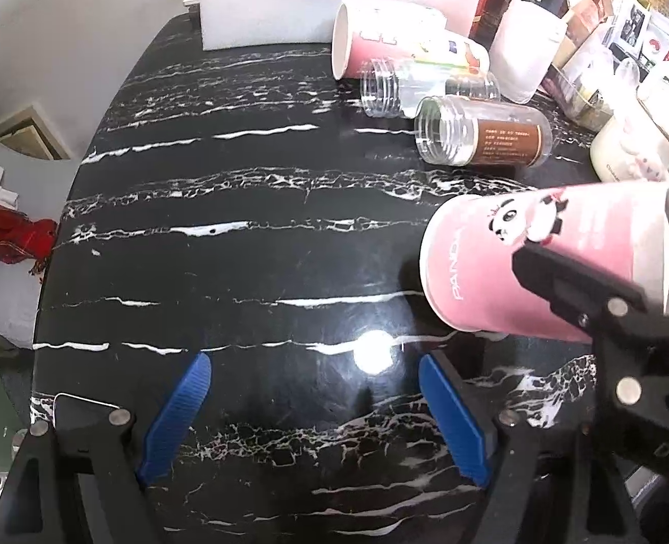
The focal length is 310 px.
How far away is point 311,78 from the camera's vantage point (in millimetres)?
292

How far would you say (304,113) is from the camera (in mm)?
267

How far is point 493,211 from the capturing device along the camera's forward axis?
0.13 m

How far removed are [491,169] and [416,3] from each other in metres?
0.24

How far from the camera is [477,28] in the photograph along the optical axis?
32.5 centimetres

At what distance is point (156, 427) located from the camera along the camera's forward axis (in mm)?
68

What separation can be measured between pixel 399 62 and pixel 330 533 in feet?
1.22

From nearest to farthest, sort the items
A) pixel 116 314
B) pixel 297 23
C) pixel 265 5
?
pixel 116 314 → pixel 265 5 → pixel 297 23

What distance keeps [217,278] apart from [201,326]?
0.03 m

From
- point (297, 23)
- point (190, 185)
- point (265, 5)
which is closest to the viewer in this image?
point (190, 185)

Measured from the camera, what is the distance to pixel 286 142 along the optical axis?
25.1 cm

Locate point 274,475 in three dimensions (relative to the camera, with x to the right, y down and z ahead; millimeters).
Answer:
(-33, 121, 154)

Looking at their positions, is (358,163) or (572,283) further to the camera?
(358,163)

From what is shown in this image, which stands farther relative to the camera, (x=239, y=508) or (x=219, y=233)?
(x=219, y=233)

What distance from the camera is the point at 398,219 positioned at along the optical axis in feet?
0.74

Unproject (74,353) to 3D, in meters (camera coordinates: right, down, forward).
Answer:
(-0.190, 0.062, 0.166)

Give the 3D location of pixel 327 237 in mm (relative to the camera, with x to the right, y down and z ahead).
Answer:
(-5, -24, 217)

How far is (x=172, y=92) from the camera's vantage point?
0.908 ft

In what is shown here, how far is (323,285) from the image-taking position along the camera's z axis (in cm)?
20.3

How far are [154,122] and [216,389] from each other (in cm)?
26.6

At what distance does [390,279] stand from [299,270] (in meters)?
0.06

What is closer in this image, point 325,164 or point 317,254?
point 317,254

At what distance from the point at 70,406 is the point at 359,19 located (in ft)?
1.29
